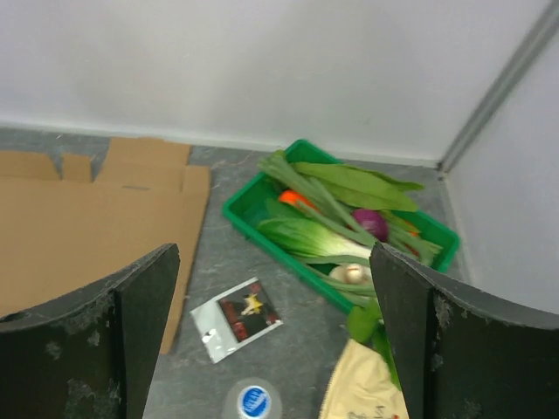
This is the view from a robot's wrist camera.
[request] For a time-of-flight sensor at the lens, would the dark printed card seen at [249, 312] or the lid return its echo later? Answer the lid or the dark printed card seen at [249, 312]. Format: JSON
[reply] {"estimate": "the dark printed card"}
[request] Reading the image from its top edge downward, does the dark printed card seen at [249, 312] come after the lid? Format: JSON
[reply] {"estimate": "no"}
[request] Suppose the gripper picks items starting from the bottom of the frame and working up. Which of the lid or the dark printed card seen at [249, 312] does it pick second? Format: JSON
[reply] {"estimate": "the dark printed card"}
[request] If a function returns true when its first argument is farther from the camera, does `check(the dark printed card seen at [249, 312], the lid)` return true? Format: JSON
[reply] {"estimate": "yes"}
